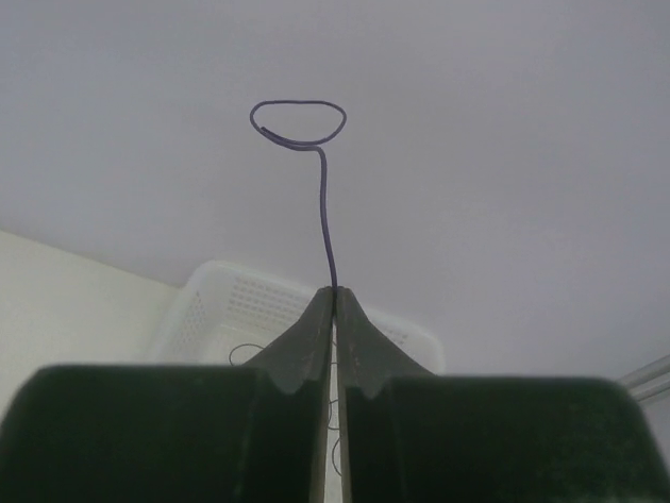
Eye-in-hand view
* **direct distance the white basket near (233,305)–the surface at (458,361) (mm):** 348
* **direct distance the surface at (89,31)–the surface at (16,324) (mm):** 389
* **direct distance the surface at (392,117)–the surface at (396,260) (mm):** 183
* **direct distance the surface at (554,465)–the surface at (624,329) (mm):** 603
